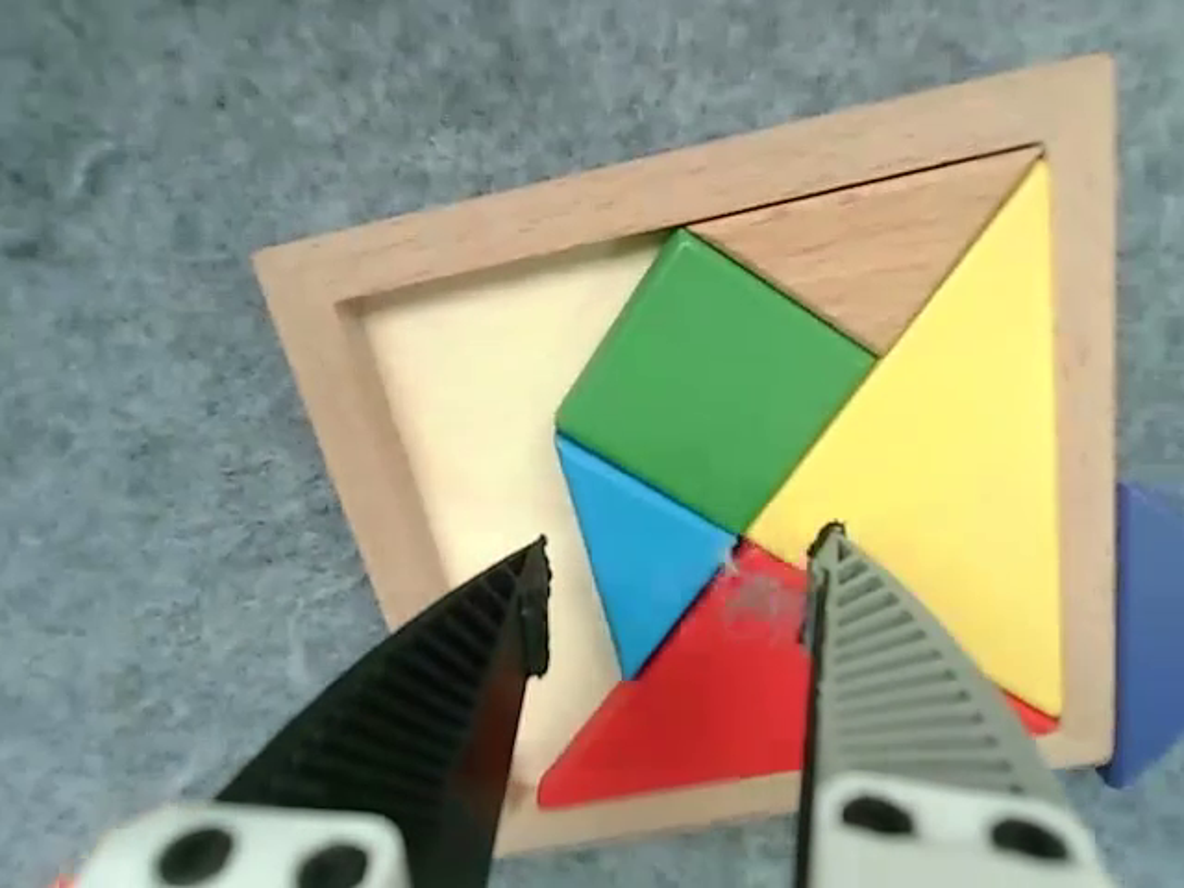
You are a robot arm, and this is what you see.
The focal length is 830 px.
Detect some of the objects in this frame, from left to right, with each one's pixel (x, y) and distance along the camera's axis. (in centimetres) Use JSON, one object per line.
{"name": "light blue triangle block", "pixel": [650, 555], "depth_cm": 13.5}
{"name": "green square block", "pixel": [711, 383], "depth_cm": 12.4}
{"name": "red triangle block", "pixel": [726, 692], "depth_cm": 14.6}
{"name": "natural wood triangle block", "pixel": [866, 259], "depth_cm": 11.8}
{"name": "wooden puzzle tray", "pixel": [894, 320], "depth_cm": 12.1}
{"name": "yellow triangle block", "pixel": [942, 465], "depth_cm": 12.9}
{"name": "red triangle block", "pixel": [1036, 722], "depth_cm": 14.7}
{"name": "dark blue block", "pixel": [1149, 615], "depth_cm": 14.0}

